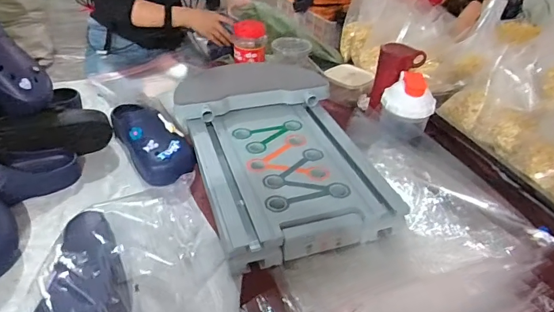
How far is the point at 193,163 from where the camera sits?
81.6 centimetres

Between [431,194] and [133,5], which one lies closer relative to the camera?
[431,194]

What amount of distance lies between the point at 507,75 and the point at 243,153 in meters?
0.61

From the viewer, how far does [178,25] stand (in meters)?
1.40

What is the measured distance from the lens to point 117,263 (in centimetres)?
60.6

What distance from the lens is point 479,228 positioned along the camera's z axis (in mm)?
653

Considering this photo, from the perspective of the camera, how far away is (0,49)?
726 mm

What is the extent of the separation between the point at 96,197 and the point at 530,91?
92.3 centimetres

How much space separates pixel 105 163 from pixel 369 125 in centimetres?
54.8

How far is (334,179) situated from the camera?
71.4 centimetres

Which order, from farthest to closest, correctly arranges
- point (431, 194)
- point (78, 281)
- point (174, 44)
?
point (174, 44)
point (431, 194)
point (78, 281)

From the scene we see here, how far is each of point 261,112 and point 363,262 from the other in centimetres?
38.1

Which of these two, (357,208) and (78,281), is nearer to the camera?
(78,281)

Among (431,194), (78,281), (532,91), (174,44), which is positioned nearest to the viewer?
(78,281)

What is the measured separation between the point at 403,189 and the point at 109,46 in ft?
3.63

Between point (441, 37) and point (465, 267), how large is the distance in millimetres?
700

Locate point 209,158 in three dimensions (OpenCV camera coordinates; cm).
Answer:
(-12.3, 0.5, 75.1)

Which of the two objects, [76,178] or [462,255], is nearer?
[462,255]

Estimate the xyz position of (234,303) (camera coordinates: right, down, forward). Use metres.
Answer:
(-0.059, 0.206, 0.576)

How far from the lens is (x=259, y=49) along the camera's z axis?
1216 millimetres

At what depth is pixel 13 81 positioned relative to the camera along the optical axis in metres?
0.72

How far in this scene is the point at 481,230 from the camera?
64.7cm

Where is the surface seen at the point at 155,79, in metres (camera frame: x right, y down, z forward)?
(-0.363, -0.228, 1.238)
